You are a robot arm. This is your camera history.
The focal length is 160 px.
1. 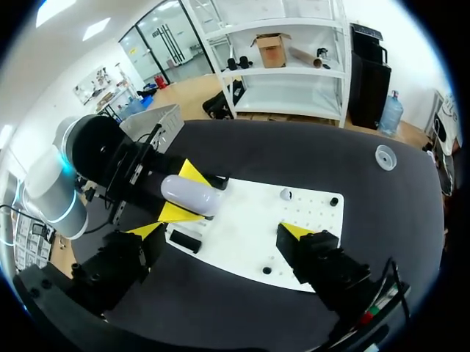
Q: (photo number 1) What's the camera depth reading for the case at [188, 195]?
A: 12.2 centimeters
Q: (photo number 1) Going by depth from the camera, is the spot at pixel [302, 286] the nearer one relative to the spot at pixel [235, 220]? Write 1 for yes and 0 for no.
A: 1
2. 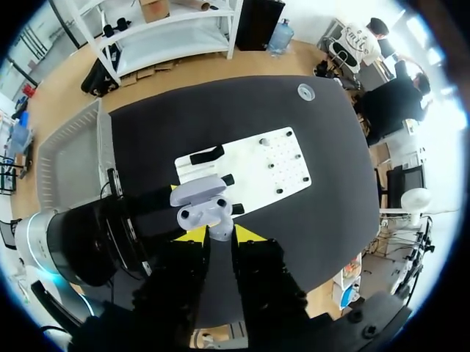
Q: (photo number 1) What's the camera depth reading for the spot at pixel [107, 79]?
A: 245.8 centimeters
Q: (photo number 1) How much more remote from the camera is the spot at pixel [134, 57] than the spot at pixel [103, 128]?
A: 265.5 centimeters
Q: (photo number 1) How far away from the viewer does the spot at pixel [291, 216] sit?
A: 21.7 centimeters
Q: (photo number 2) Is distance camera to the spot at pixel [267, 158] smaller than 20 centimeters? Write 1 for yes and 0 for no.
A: 0
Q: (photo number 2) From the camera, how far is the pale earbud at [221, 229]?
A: 10.4 centimeters
